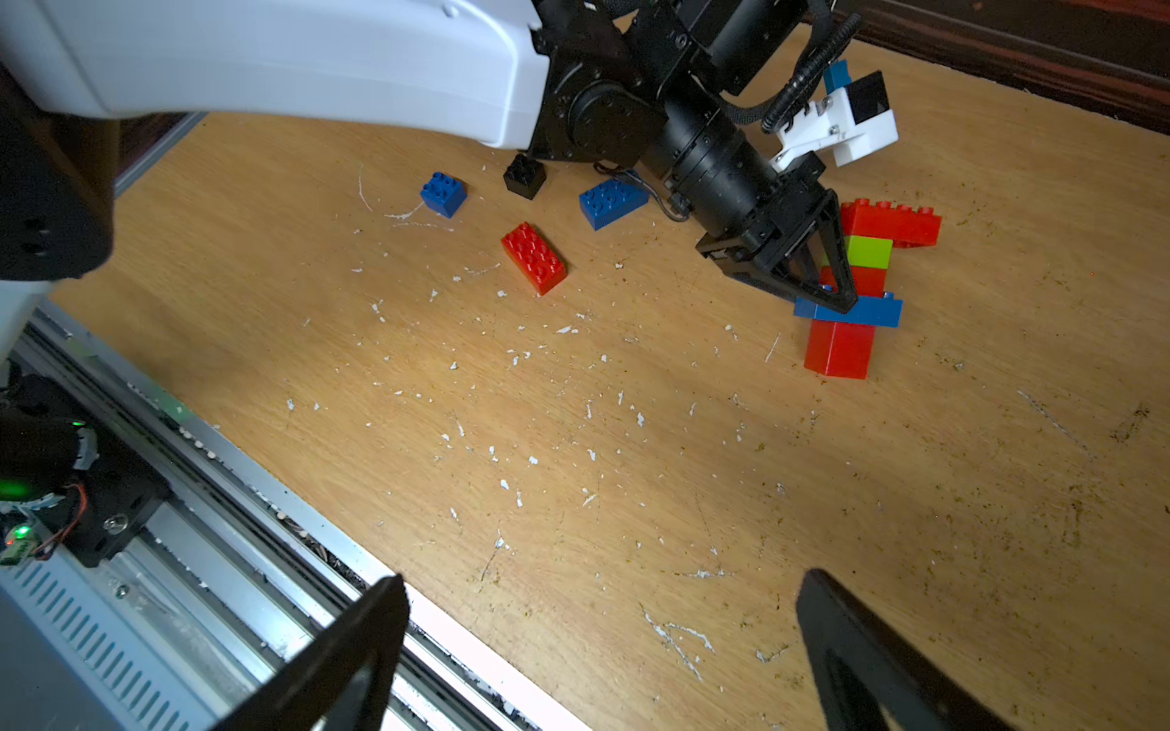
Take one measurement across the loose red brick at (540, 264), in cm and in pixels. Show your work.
Real size ≈ 6.7 cm
Opposite edges: (513, 230), (556, 285)
Size in pixels = √((556 - 513)² + (285 - 230)²) = 70 px
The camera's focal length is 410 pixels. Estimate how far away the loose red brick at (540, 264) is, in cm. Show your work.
Depth = focal length × real size / size in pixels = 410 × 6.7 / 70 = 39.2 cm
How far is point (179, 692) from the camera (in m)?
0.302
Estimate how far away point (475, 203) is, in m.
0.436
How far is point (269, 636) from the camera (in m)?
0.314
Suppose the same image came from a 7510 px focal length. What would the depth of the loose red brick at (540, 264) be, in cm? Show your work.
Depth = focal length × real size / size in pixels = 7510 × 6.7 / 70 = 718.8 cm
